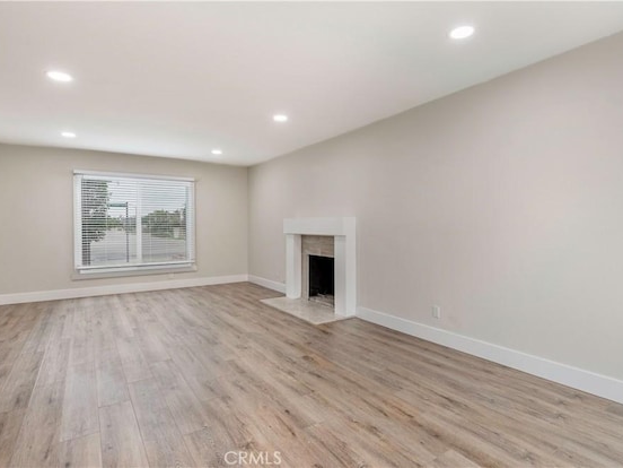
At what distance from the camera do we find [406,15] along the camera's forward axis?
7.12 ft

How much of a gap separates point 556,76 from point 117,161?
22.4 feet

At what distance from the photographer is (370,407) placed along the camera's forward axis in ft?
7.82

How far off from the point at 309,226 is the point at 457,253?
253 cm

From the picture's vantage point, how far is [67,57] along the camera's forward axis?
279 cm

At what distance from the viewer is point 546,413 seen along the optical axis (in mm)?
2229

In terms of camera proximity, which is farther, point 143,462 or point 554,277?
point 554,277

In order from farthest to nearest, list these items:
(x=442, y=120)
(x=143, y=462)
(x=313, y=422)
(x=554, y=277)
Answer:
(x=442, y=120) → (x=554, y=277) → (x=313, y=422) → (x=143, y=462)

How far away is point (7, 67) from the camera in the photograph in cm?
298

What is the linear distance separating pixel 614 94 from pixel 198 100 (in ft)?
12.0

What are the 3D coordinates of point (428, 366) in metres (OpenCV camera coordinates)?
(1.05, 1.19, 3.03)

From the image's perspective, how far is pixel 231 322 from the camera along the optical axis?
15.0 feet

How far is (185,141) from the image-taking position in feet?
18.2

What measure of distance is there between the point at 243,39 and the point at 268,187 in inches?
184

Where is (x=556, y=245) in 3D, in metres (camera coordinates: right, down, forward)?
(1.98, 0.09, 2.67)

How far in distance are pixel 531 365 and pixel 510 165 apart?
1.74 metres

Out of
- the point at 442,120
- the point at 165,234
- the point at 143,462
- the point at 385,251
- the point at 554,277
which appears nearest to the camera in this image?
the point at 143,462

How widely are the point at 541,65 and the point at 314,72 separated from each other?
1.90 m

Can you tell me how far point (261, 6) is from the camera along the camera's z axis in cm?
211

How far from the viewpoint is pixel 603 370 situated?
243 centimetres

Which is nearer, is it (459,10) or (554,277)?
(459,10)

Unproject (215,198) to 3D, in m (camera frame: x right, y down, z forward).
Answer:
(-2.10, -0.78, 7.64)

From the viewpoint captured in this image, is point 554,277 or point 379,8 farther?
point 554,277
